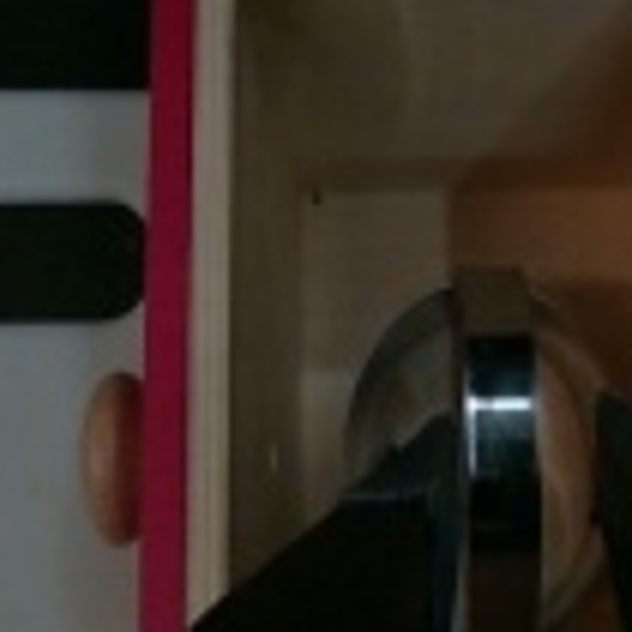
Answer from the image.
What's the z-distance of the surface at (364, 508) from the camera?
109 mm.
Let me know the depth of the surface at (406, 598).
93 mm.
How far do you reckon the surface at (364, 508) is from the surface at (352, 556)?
11 mm.
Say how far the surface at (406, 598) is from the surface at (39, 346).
163 mm.
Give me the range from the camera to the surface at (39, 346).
237 mm.
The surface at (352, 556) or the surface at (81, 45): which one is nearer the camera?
The surface at (352, 556).
